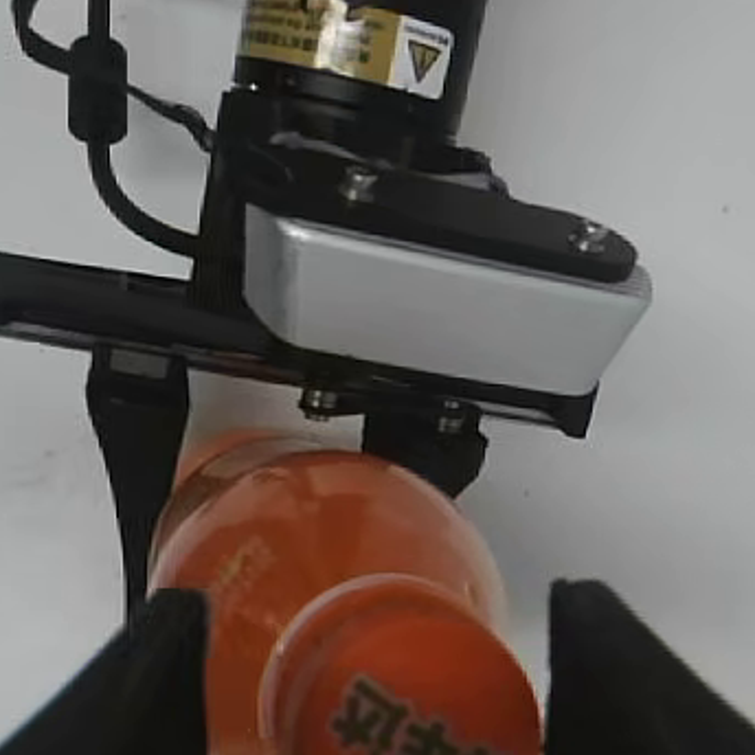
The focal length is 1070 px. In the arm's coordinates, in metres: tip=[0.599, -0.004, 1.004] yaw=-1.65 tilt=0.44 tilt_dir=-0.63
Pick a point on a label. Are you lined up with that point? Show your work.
Label: at (374, 44)
Spot straight below the gripper: (184, 474)
Error right in the image ~ 0.042 m
Error up in the image ~ 0.123 m
Image right, in the arm's axes = (cos(yaw), sin(yaw)) = (cos(-1.65), sin(-1.65)) = (-0.079, -0.997)
Image up, in the arm's axes = (-sin(yaw), cos(yaw)) = (0.997, -0.079)
Move = error right * image right + error up * image up = 0.042 * (-0.079, -0.997) + 0.123 * (0.997, -0.079) = (0.119, -0.052) m
Target = tip + move = (0.599, -0.004) + (0.119, -0.052) = (0.718, -0.056) m
Length of the move = sqrt(0.119**2 + (-0.052)**2) = 0.130 m
Lined up (within 0.02 m)? 0.130 >= 0.02, so no
